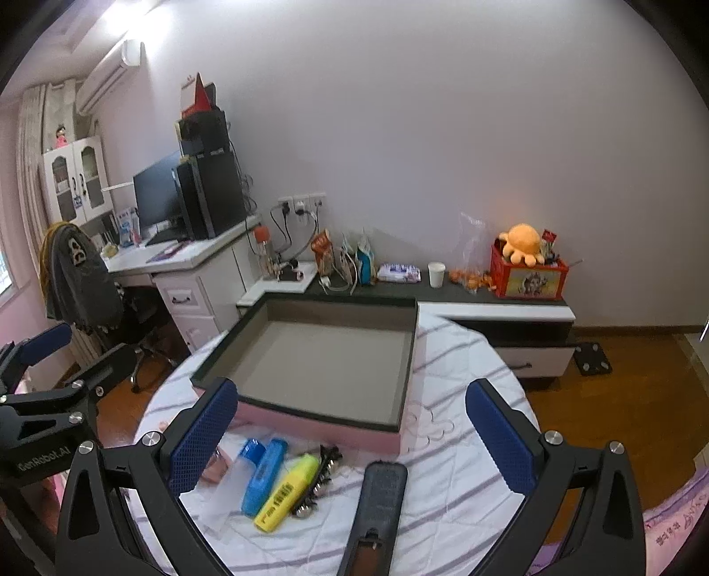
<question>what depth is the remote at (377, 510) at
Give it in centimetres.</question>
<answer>20.4 centimetres</answer>
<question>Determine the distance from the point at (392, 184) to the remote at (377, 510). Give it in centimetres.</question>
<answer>114.8 centimetres</answer>
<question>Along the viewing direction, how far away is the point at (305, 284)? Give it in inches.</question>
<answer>47.8 inches</answer>
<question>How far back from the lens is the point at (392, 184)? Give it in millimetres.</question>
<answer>1092 millimetres</answer>
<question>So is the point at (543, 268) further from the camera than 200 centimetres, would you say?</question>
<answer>no</answer>
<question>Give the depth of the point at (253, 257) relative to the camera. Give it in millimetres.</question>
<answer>1277 millimetres</answer>
